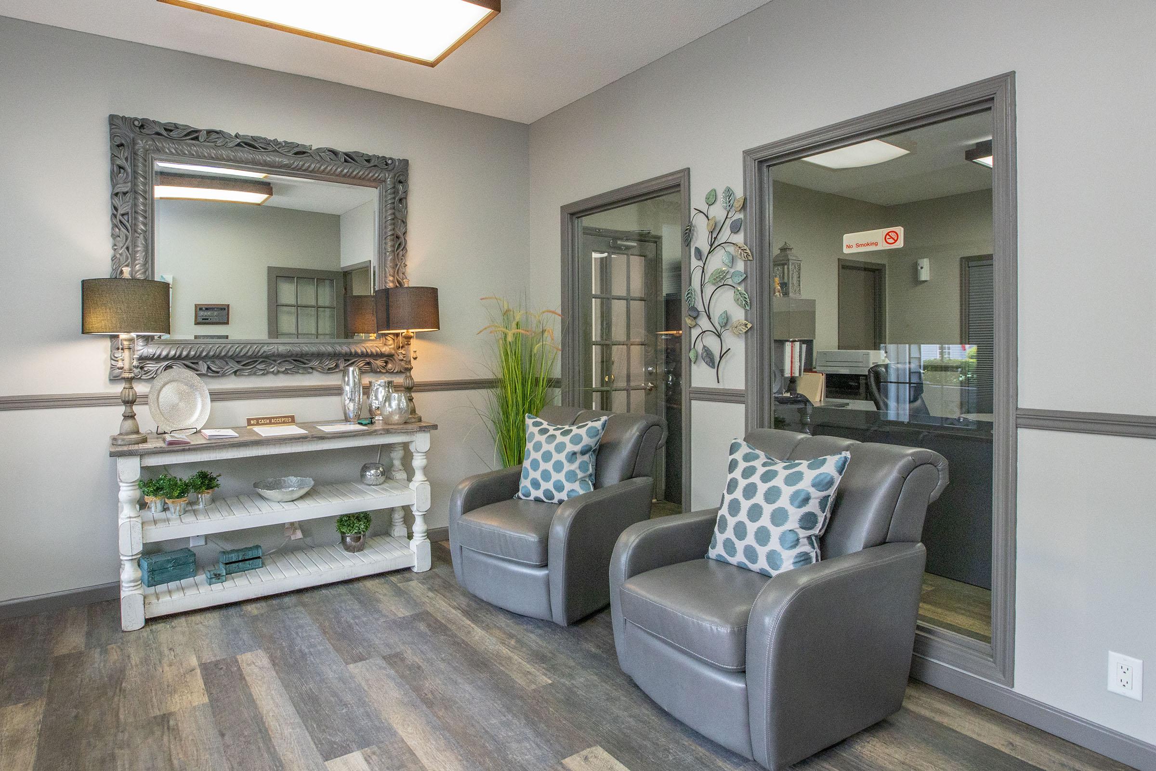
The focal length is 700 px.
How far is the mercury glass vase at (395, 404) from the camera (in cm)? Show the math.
Edge pixels: (390, 382), (390, 425)
Real span ≈ 23.0 cm
Span in the image = 425 - 382 = 43 px
Distance from the camera = focal length * real span / span in the image = 700 * 23.0 / 43 = 374.4 cm
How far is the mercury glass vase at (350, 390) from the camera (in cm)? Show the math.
Edge pixels: (352, 365), (352, 422)
Real span ≈ 31.0 cm
Span in the image = 422 - 365 = 57 px
Distance from the camera = focal length * real span / span in the image = 700 * 31.0 / 57 = 380.7 cm
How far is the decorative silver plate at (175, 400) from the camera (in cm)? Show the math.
Edge pixels: (179, 367), (179, 430)
Real span ≈ 30.4 cm
Span in the image = 430 - 367 = 63 px
Distance from the camera = focal length * real span / span in the image = 700 * 30.4 / 63 = 337.8 cm
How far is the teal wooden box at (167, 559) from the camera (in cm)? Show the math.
Edge pixels: (139, 564), (195, 555)
Real span ≈ 26.6 cm
Span in the image = sqrt((195 - 139)^2 + (564 - 555)^2) = 57 px
Distance from the camera = focal length * real span / span in the image = 700 * 26.6 / 57 = 326.7 cm
